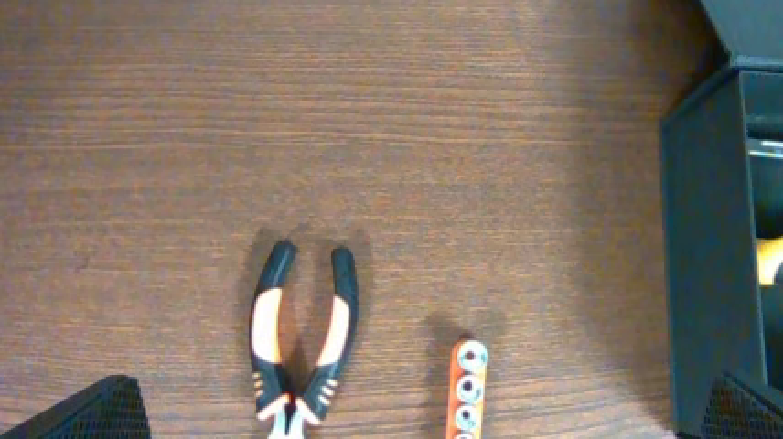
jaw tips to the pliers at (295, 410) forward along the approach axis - 6.0 inches
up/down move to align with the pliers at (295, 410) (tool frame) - 6.3 inches down
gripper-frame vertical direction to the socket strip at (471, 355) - down
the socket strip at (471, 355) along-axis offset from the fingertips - 6.7 inches
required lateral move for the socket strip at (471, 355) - right
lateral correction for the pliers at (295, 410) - left
